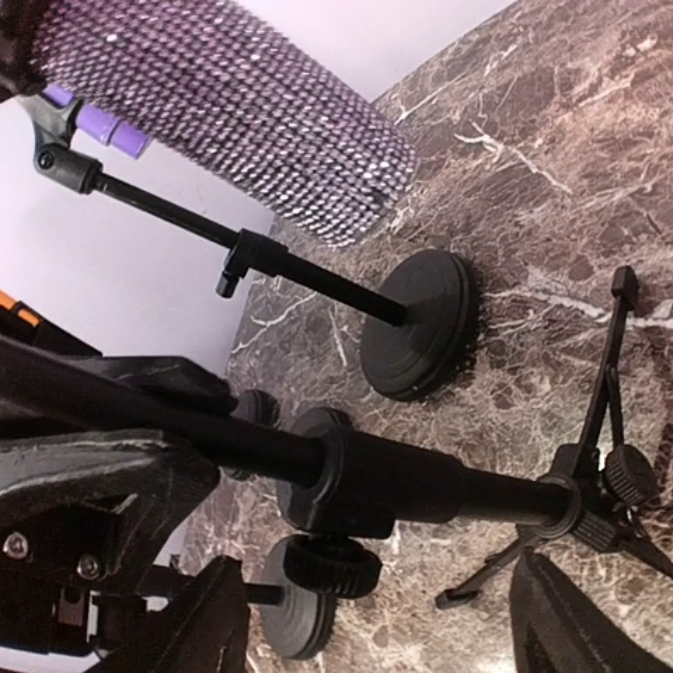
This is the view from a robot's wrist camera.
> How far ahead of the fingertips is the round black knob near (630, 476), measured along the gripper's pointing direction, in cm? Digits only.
4
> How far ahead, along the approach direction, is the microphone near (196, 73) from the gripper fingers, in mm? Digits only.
34
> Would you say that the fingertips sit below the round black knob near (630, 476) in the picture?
Yes.
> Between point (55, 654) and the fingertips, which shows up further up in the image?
The fingertips.
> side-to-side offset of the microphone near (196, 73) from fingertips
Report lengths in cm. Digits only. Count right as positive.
-4
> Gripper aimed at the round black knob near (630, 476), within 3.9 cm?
No.
